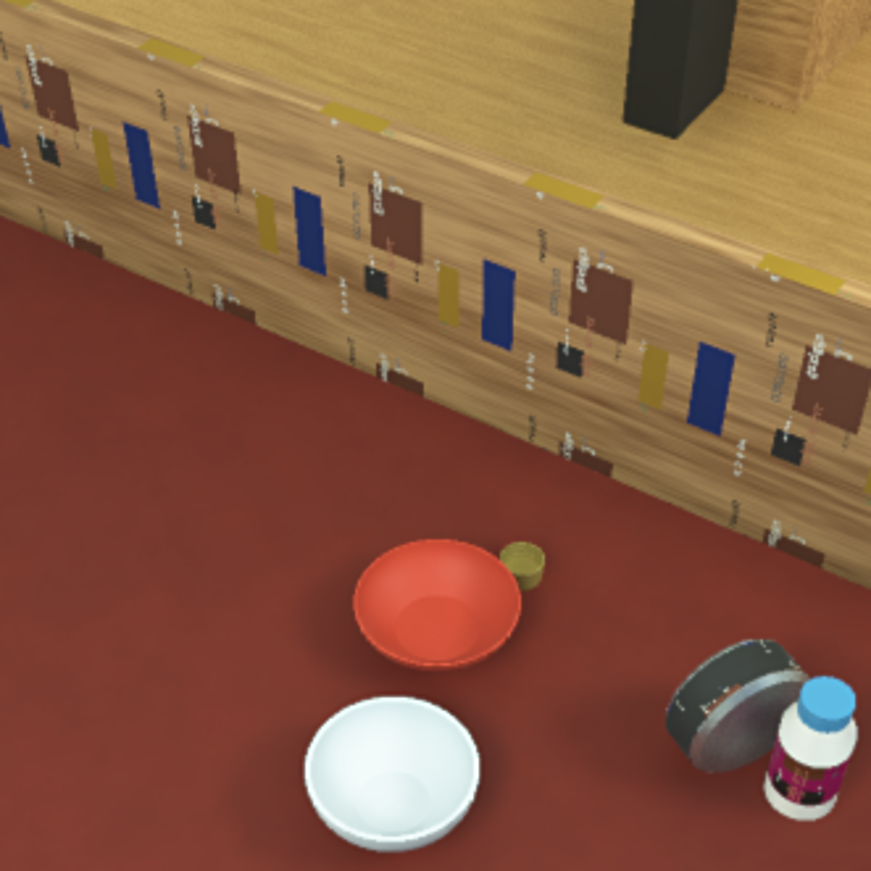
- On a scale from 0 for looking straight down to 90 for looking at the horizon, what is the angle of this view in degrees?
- 47°
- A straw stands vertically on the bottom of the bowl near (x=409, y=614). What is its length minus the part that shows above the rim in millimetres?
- 27 mm
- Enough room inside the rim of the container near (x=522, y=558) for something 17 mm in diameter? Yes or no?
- yes
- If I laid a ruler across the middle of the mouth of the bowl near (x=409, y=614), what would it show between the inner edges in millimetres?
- 105 mm
